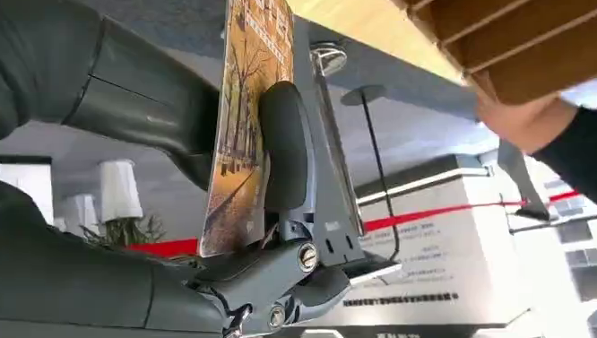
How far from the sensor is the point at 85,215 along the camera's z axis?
289.5 centimetres

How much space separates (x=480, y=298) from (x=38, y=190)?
172.86 inches

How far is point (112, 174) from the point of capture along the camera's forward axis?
8.200 feet

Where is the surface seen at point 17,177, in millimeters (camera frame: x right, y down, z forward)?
(-1521, 42, 1971)

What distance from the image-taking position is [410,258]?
4839 millimetres

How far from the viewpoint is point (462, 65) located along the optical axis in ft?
0.680

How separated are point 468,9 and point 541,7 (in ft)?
0.102

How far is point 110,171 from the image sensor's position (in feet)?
8.195

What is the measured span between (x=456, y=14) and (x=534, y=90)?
0.201 feet

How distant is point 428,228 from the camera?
4.827 metres

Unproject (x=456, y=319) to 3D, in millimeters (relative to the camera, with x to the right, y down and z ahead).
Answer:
(1791, 1718, 4487)

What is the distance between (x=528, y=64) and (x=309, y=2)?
17.4 centimetres

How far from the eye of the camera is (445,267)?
462.1 centimetres

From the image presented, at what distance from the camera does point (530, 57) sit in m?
0.207

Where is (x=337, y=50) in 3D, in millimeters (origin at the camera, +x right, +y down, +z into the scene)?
(180, -559, 1870)

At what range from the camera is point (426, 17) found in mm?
191
